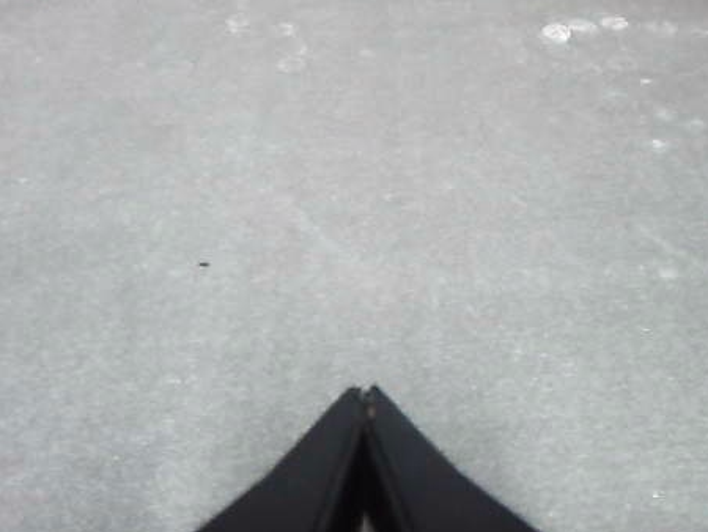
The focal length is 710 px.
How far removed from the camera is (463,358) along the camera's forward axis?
0.231 metres

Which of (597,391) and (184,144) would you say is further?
(184,144)

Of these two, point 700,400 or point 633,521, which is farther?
point 700,400

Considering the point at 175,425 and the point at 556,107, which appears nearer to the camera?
the point at 175,425

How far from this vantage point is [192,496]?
0.199 metres

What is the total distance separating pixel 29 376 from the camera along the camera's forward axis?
23.0 centimetres

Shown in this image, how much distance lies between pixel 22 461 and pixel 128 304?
63mm

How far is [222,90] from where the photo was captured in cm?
35.1

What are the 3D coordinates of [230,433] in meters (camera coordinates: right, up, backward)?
(-0.037, -0.050, -0.213)

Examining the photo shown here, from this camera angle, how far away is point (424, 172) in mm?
302

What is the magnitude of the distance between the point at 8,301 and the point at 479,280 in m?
0.166

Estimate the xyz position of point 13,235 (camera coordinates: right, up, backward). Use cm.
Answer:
(-13.1, 1.2, -27.8)

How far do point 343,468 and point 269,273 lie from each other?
0.167m

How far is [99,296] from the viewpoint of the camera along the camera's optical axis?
25.5 centimetres

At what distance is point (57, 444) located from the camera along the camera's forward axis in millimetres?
212

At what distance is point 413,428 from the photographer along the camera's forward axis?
111 mm

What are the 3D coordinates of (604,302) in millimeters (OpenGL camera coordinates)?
(87, -13, -246)

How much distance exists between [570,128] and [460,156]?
0.055 metres

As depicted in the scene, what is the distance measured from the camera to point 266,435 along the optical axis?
0.696ft

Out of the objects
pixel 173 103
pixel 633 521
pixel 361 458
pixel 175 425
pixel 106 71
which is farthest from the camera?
pixel 106 71

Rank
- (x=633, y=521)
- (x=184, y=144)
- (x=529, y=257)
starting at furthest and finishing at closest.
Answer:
(x=184, y=144) > (x=529, y=257) > (x=633, y=521)

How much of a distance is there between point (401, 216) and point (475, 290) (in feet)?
0.156

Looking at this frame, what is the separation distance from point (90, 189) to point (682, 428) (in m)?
0.237
